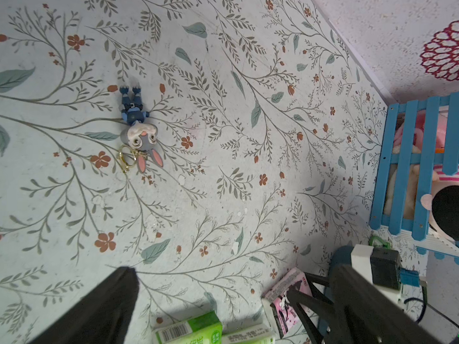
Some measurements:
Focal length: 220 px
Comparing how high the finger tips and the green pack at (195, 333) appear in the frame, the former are higher.
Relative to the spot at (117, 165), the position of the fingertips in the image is lower.
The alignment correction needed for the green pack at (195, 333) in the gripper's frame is 4.7 centimeters to the left and 17.9 centimeters down.
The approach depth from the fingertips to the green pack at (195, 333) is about 6.5 centimeters.
